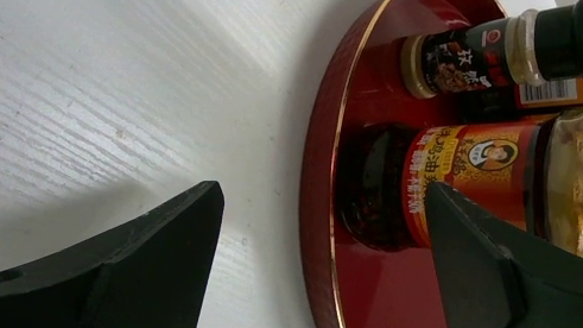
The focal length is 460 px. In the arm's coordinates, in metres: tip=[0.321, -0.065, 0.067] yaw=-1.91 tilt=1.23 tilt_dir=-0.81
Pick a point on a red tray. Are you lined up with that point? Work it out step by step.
Red tray: at (373, 300)
Spot straight below the gripper: (220, 193)
Error right in the picture ≈ 0.102 m
Error up in the picture ≈ -0.057 m
Picture right, in the arm's axes = (cos(yaw), sin(yaw)) = (cos(-1.91), sin(-1.91)) = (-0.333, -0.943)
Picture up, in the arm's axes = (-sin(yaw), cos(yaw)) = (0.943, -0.333)
Move = error right × picture right + error up × picture up = 0.102 × (-0.333, -0.943) + (-0.057) × (0.943, -0.333) = (-0.088, -0.077) m
Goal = tip + move = (0.321, -0.065) + (-0.088, -0.077) = (0.233, -0.142) m
Distance to move = √((-0.088)² + (-0.077)²) = 0.117 m
Lined up (within 0.02 m)? 0.117 ≥ 0.02, so no
